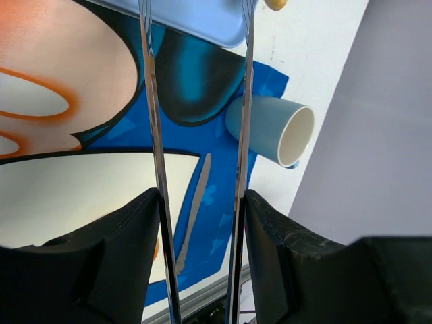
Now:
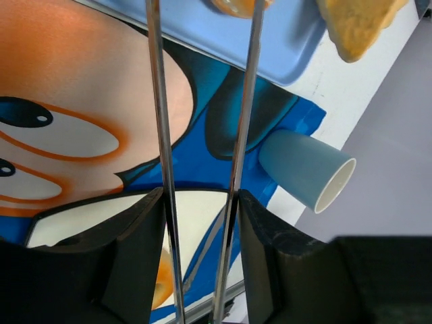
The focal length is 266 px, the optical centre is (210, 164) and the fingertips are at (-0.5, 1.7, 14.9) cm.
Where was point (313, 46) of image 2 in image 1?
[253, 8]
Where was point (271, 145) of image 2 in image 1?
[236, 112]
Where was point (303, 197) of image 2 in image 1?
[272, 154]
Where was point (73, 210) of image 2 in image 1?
[30, 162]
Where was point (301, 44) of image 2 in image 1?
[240, 7]
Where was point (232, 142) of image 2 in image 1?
[191, 108]
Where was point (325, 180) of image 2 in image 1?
[281, 129]
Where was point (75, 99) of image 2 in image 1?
[16, 60]
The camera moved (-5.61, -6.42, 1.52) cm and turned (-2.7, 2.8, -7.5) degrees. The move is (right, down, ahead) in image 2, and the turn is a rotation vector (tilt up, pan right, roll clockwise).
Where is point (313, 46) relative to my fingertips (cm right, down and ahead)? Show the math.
Match in image 1: (253, 8)
Lens distortion: small
With the camera's turn undone = (253, 8) rotated by (2.7, -2.8, 7.5) degrees = (262, -2)
Parallax in x = 262 - 313 = -51 px
Pixels from centre = 262 - 210 = 52 px
Depth = (focal length * move right - pixels from centre * move ahead) / parallax = (266 * (-5.61) - 52 * 1.52) / (-51) = (-1492.26 - 79.04) / (-51) = -1571.3 / (-51) = 30.8 cm
Right of the camera ~ 12.0 cm
Down from the camera ~ -13.8 cm
From the fingertips = (right, down, depth) - fingertips = (12.0, -13.8, 30.8) - (-0.5, 1.7, 14.9) = (12.5, -15.5, 15.9) cm
Between the fingers? no
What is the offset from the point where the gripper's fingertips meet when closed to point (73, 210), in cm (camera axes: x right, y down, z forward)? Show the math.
Match in image 1: (30, 162)
Lens distortion: small
With the camera's turn undone = (30, 162) rotated by (2.7, -2.8, 7.5) degrees = (12, 124)
Parallax in y = 124 - 210 = -86 px
Pixels from centre = 124 - 164 = -40 px
Depth = (focal length * move down - pixels from centre * move ahead) / parallax = (266 * (-6.42) - (-40) * 1.52) / (-86) = (-1707.72 - (-60.8)) / (-86) = -1646.92 / (-86) = 19.2 cm
Right of the camera = (x - centre x) * depth / focal length = (73 - 210) * 19.2 / 266 = -9.9 cm
Down from the camera = (y - centre y) * depth / focal length = (210 - 164) * 19.2 / 266 = 3.3 cm
From the fingertips = (right, down, depth) - fingertips = (-9.9, 3.3, 19.2) - (-0.5, 1.7, 14.9) = (-9.4, 1.6, 4.3) cm
Between the fingers? no
